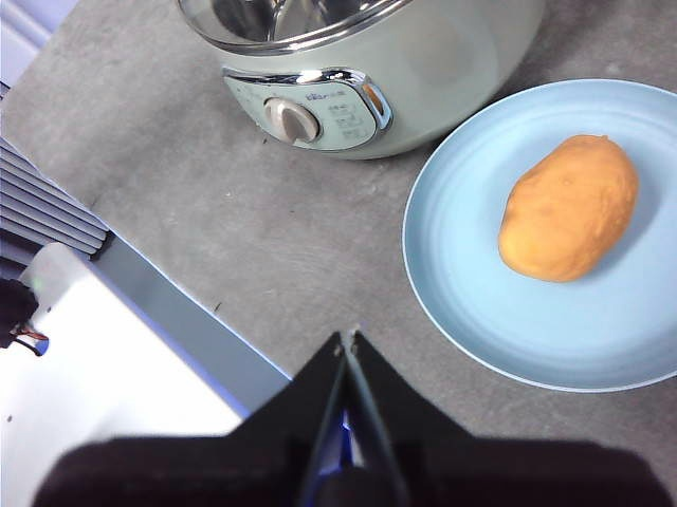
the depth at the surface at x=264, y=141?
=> About 17.5 inches from the camera.
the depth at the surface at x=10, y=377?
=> About 18.0 inches from the camera.
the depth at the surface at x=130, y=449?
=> About 2.2 inches from the camera.
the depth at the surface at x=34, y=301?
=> About 18.8 inches from the camera.
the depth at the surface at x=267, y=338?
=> About 14.4 inches from the camera.
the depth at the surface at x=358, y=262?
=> About 14.1 inches from the camera.
